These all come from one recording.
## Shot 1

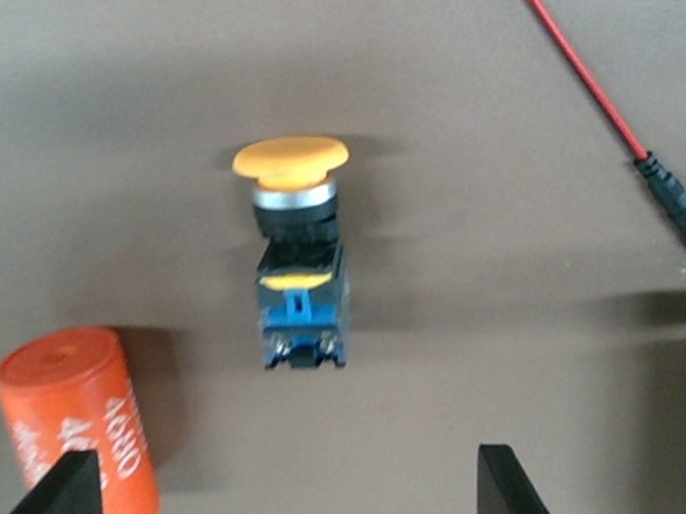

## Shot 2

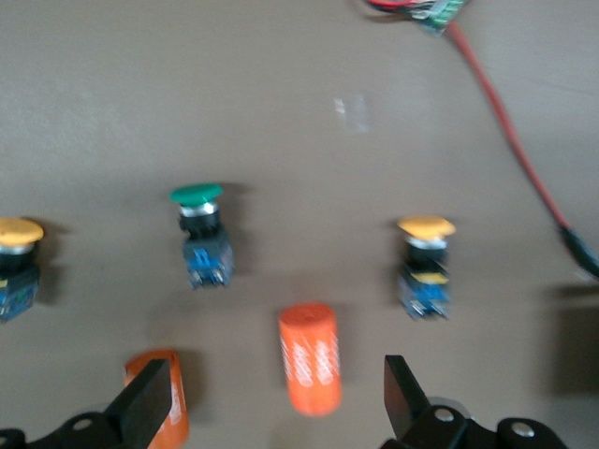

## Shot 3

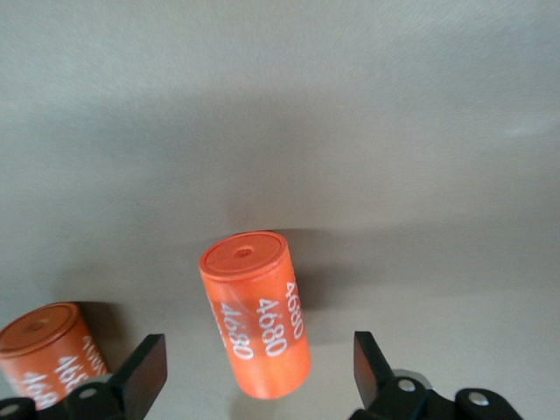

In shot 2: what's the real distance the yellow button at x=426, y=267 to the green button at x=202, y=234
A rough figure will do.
0.18 meters
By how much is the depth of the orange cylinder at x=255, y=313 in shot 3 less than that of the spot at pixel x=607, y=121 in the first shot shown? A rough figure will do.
0.06 meters
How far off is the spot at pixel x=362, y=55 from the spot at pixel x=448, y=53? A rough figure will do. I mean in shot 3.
0.04 meters
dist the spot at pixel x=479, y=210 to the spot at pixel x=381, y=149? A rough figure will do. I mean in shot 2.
0.10 meters
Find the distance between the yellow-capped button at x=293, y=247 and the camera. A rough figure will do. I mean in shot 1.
0.22 meters
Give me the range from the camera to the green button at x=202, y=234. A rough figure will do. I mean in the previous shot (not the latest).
0.28 meters
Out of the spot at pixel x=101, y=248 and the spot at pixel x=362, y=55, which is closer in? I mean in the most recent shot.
the spot at pixel x=362, y=55
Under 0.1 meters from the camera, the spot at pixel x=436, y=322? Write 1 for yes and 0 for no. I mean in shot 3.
0
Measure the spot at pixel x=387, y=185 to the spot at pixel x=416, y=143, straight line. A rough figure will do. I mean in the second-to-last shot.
0.04 meters
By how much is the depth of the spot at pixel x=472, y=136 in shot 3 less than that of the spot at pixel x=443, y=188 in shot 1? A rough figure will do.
0.08 meters
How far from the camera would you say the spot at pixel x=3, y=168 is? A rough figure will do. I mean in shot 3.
0.19 meters
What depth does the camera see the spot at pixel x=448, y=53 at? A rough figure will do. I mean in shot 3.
0.15 meters
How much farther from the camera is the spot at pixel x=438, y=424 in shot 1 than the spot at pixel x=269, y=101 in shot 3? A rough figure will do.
0.11 meters
